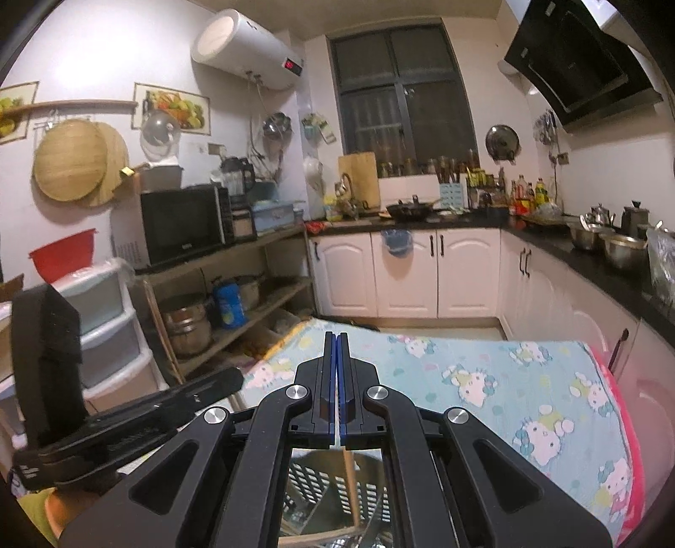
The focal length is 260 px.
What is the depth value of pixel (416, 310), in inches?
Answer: The distance from the camera to pixel (416, 310) is 64.5 in.
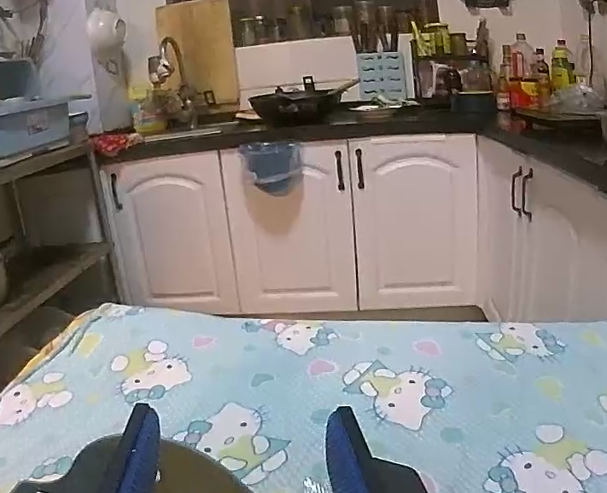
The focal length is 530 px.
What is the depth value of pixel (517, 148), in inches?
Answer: The distance from the camera to pixel (517, 148) is 45.7 in.
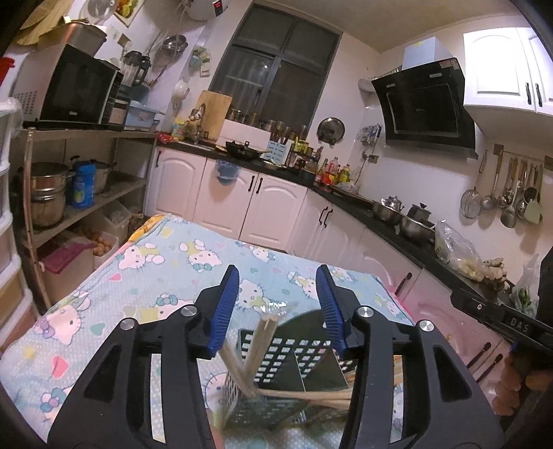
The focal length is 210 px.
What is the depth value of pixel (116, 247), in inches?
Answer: The distance from the camera to pixel (116, 247) is 37.9 in.
